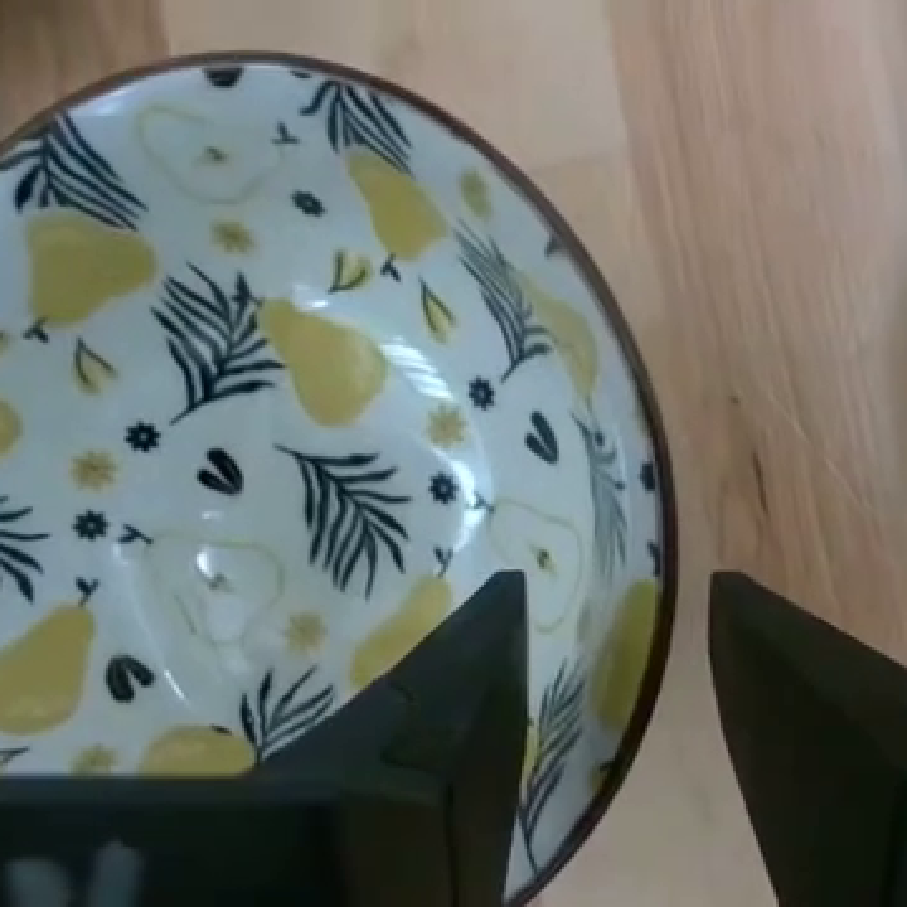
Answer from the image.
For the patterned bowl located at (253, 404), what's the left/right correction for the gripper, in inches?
left 2.4 inches
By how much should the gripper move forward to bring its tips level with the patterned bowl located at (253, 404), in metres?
0.042 metres
